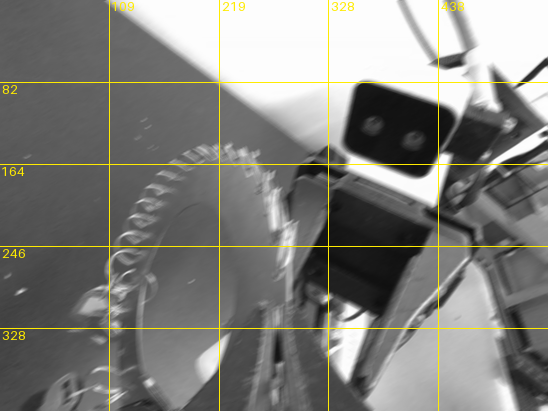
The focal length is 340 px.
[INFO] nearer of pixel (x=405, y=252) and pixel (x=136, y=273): pixel (x=405, y=252)
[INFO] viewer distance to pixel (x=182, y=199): 166 mm
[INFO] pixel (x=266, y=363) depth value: 65 mm
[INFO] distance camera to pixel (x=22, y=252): 308 mm
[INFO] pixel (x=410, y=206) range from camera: 170 mm
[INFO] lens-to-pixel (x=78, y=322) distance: 302 mm
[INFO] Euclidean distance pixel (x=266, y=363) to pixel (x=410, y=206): 131 mm
